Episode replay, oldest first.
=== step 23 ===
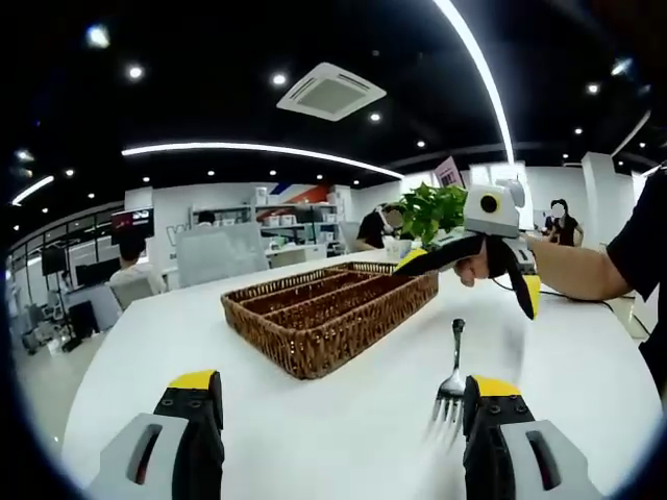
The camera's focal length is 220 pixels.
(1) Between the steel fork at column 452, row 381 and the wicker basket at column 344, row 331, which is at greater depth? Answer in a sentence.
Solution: The farther one is the wicker basket.
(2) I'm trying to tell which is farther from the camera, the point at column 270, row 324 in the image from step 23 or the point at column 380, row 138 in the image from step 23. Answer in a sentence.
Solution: I think the point at column 380, row 138 in the image from step 23.
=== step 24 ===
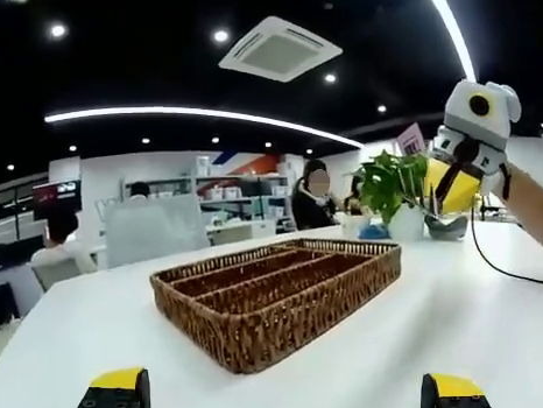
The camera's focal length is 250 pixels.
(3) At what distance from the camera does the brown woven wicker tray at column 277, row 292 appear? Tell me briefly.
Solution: Approximately 0.3 meters.
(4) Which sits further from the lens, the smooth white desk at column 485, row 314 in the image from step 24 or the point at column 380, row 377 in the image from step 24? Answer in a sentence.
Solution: My answer is the smooth white desk at column 485, row 314 in the image from step 24.
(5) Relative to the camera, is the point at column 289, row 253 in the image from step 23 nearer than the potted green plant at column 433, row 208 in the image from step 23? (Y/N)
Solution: N
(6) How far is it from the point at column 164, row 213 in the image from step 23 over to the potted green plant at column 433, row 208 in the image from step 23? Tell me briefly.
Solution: Roughly 4.6 meters in a straight line.
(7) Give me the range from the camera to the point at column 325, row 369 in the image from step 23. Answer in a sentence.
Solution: It's 0.2 meters away.
